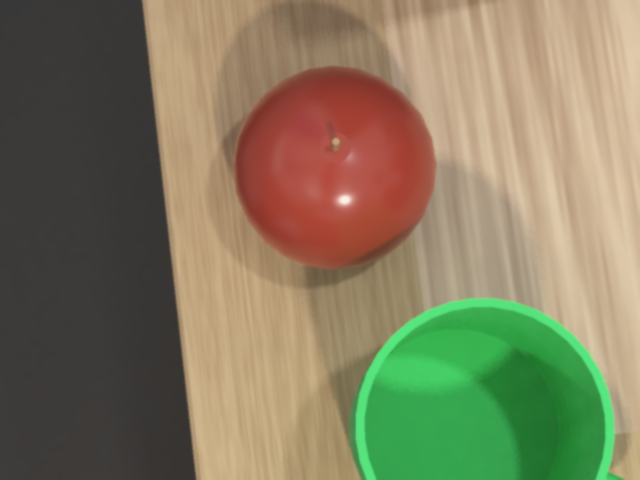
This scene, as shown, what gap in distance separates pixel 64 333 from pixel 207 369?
2.327 ft

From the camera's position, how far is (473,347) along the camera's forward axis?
1.809 feet

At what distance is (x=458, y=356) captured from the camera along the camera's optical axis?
1.808 ft

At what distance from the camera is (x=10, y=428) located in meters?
1.22

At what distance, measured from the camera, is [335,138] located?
0.48 metres

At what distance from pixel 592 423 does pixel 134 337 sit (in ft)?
2.64

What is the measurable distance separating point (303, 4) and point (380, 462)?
197 millimetres

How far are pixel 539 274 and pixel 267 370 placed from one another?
0.394ft

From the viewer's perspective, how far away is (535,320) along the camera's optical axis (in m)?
0.46

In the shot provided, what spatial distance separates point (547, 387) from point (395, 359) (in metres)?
0.06

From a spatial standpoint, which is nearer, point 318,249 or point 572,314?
point 318,249

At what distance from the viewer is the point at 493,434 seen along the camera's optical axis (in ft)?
1.79

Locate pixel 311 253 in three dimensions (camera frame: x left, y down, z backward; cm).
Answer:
(0.3, 0.5, -50.9)

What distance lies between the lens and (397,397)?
54.8 centimetres

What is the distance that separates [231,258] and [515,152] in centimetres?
12.8

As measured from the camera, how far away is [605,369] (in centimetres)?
55.4

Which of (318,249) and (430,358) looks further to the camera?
(430,358)

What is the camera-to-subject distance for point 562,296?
559 mm

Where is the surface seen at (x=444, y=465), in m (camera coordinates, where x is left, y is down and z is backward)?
(-0.051, 0.092, -0.544)

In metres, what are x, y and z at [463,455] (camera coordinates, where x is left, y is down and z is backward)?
(-0.058, 0.088, -0.545)

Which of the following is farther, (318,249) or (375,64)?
(375,64)
